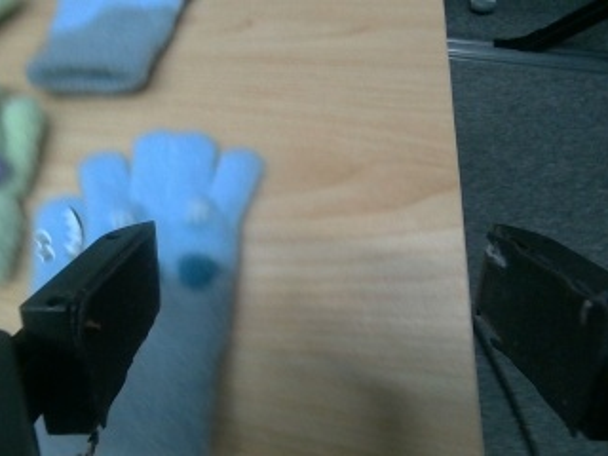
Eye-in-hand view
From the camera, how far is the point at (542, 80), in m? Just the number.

1.14

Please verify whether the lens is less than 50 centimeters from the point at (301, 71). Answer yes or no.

yes

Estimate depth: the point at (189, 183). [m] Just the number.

0.16

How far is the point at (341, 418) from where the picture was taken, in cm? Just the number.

13

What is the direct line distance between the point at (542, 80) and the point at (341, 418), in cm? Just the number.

127

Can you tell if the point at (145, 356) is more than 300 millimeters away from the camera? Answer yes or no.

no

